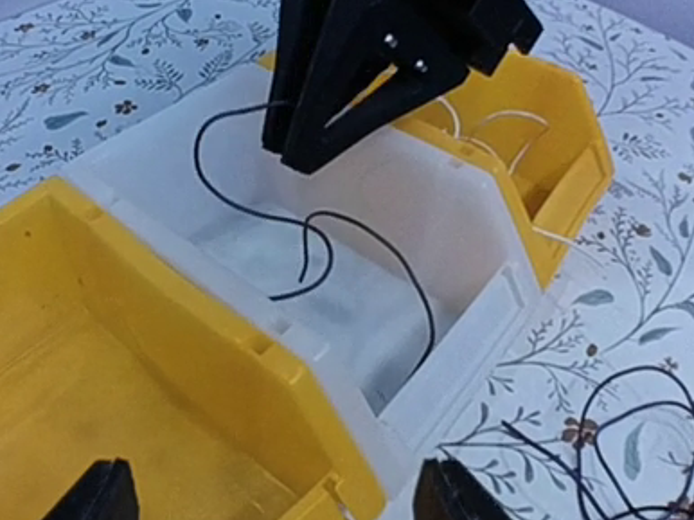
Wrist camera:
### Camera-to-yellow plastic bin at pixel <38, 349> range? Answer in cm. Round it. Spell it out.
Twenty-six centimetres.

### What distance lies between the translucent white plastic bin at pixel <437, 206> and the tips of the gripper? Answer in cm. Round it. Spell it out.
Nineteen centimetres.

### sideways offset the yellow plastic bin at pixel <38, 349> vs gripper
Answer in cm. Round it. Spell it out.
Left eleven centimetres.

